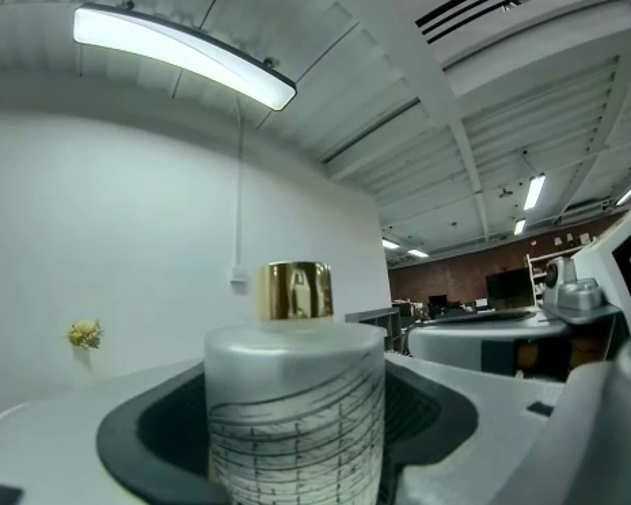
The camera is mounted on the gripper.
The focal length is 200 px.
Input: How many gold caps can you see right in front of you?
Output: There is one gold cap.
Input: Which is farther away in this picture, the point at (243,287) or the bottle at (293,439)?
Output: the point at (243,287)
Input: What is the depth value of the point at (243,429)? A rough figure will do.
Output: about 65 millimeters
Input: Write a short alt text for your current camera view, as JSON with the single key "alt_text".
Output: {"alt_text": "Wide-angle view of a frosted container with a shiny top close to the camera, in a large room with white walls and a beamed ceiling."}
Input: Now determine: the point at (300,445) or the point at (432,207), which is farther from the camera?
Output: the point at (432,207)
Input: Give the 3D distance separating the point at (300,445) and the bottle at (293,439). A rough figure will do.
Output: about 4 millimeters
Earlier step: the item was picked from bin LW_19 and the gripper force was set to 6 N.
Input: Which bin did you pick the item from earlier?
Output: Bin LW_19
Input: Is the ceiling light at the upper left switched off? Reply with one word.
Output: No
